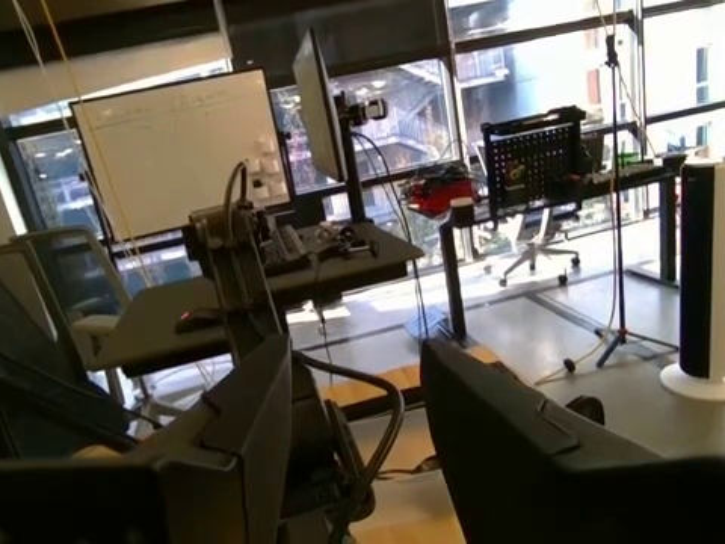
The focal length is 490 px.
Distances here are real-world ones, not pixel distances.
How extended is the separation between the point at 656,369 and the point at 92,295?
248.8 centimetres

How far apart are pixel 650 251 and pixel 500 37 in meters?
1.869

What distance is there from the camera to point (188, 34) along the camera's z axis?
10.539ft

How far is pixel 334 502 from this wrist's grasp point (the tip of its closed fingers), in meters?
0.221

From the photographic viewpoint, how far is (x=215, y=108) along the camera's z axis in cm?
306.2

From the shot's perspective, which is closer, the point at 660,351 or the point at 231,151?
the point at 660,351

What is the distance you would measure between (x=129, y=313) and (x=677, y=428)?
6.470ft

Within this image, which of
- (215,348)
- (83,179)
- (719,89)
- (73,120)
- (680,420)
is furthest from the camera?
(719,89)

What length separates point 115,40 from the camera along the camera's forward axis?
3.120 meters

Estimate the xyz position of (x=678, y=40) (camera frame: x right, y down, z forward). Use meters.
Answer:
(2.385, -1.757, 3.860)

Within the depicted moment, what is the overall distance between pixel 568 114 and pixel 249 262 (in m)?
2.256

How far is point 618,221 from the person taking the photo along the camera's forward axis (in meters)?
2.474

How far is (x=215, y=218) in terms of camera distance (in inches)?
17.46

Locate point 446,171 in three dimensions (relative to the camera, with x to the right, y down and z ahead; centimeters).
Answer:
(47.4, -57.7, 285.0)

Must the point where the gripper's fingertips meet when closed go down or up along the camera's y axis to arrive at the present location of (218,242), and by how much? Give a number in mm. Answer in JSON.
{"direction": "up", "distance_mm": 44}

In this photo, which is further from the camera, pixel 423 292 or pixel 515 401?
pixel 423 292

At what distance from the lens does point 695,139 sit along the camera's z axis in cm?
402.9

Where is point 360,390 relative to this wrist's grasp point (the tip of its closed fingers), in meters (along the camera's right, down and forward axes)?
(-0.007, 0.187, 0.738)

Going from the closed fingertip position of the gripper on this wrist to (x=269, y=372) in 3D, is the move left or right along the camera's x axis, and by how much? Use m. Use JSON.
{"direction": "left", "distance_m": 0.018}

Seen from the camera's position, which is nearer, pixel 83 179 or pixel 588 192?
pixel 588 192

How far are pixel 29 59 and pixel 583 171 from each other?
344.0 cm

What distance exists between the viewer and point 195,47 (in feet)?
10.631

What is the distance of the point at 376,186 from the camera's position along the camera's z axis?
360.5 cm

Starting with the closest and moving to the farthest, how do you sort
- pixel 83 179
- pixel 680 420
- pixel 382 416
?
pixel 382 416
pixel 680 420
pixel 83 179

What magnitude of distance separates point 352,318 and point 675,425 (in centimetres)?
200.0

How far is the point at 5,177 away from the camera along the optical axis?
3054mm

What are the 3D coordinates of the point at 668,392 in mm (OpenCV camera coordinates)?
(1262, 499, 2115)
